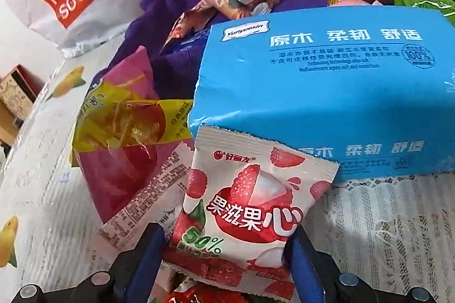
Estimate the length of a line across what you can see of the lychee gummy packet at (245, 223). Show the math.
Actual size ≈ 6.5 cm
Opposite edges: (226, 288), (270, 140)
Apparent size = √((270 - 226)² + (288 - 140)²) = 154 px
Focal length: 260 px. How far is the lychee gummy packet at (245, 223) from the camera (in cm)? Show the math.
Distance from the camera = focal length × actual size / apparent size = 260 × 6.5 / 154 = 11.0 cm
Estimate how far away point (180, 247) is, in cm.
10.5
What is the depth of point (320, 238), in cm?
11.9
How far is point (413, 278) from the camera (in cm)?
9.1
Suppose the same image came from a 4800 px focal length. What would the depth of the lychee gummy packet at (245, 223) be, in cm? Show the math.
Distance from the camera = focal length × actual size / apparent size = 4800 × 6.5 / 154 = 202.6 cm
